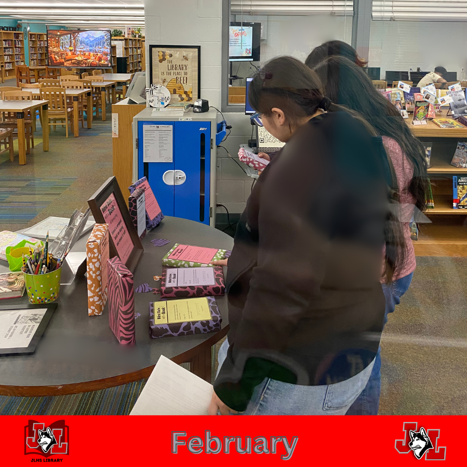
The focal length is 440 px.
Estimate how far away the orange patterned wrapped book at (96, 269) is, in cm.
92.0
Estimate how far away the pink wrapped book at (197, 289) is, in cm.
101.4
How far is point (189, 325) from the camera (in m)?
0.895
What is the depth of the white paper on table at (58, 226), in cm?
137.6
